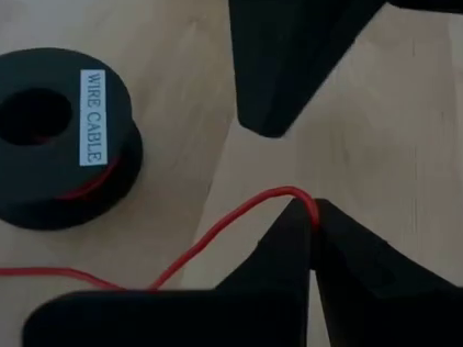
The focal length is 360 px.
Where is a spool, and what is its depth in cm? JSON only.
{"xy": [19, 118], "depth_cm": 13.7}
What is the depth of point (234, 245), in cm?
15.8
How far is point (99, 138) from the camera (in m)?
0.129
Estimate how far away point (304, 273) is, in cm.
6.3
